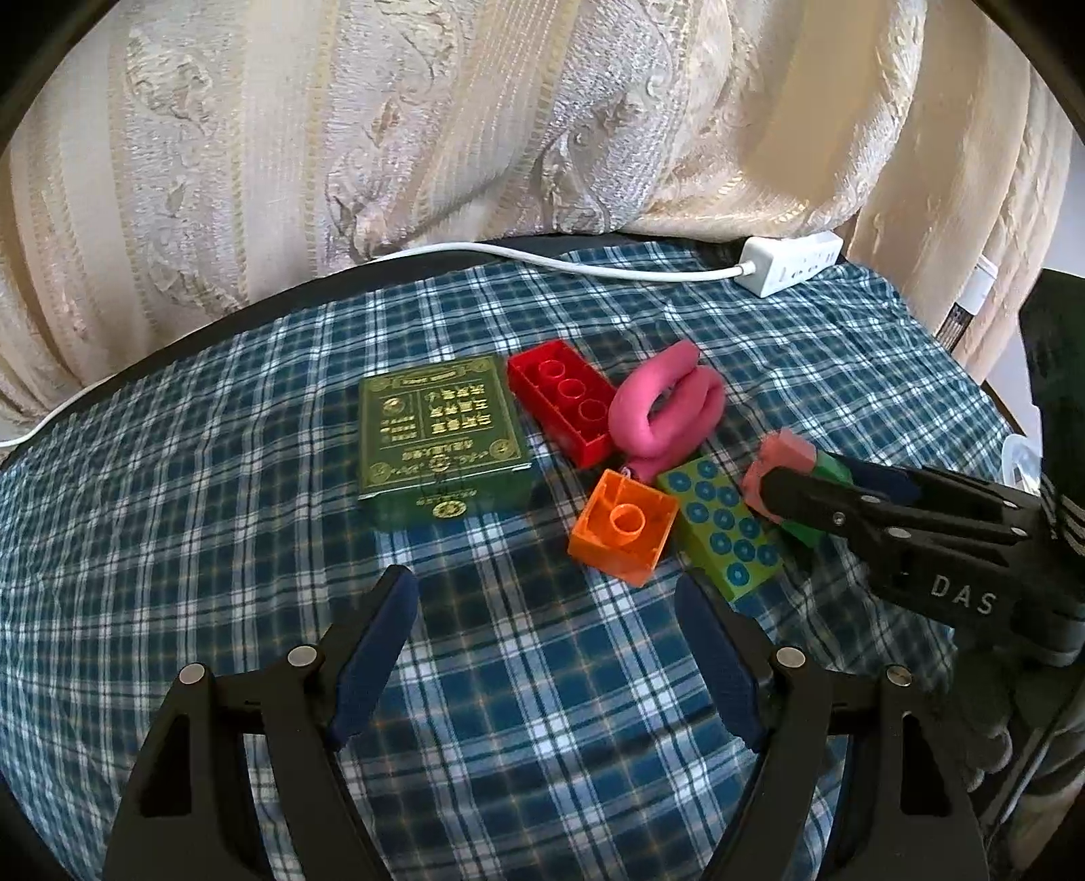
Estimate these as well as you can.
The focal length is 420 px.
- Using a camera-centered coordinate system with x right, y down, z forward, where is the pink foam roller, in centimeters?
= (5.0, -1.9, 16.9)
